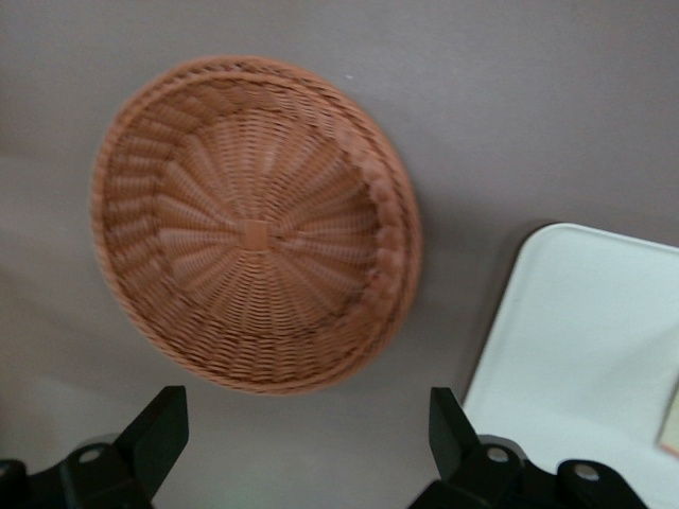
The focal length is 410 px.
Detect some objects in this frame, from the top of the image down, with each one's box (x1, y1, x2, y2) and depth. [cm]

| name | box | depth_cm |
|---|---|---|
| brown wicker basket | [92, 56, 421, 394] | 38.2 |
| white plastic tray | [465, 224, 679, 509] | 37.8 |

